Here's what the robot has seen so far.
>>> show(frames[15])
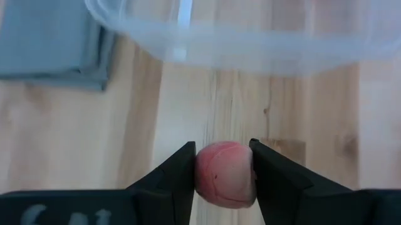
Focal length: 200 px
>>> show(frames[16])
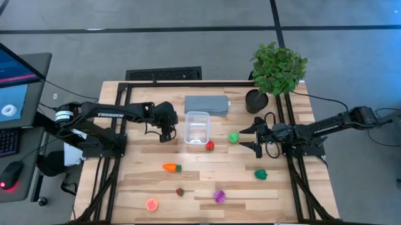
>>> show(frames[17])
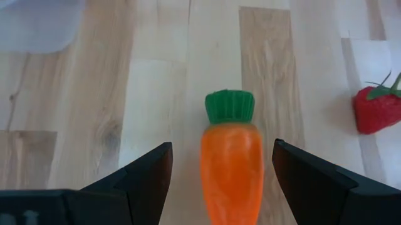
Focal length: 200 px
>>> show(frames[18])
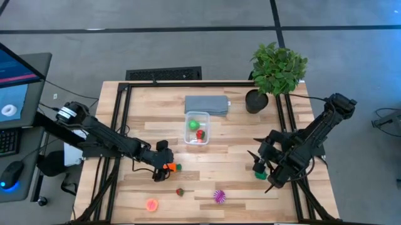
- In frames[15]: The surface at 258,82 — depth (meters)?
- About 0.183m.
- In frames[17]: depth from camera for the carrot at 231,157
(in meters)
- About 0.110m.
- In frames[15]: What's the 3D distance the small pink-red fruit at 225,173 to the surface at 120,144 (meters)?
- About 0.127m.
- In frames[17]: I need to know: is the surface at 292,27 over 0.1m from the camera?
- Yes.
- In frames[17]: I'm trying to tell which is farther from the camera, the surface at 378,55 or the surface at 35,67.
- The surface at 378,55.
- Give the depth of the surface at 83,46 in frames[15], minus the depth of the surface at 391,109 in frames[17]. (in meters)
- 0.034m.
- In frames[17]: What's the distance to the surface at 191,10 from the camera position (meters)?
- About 0.174m.
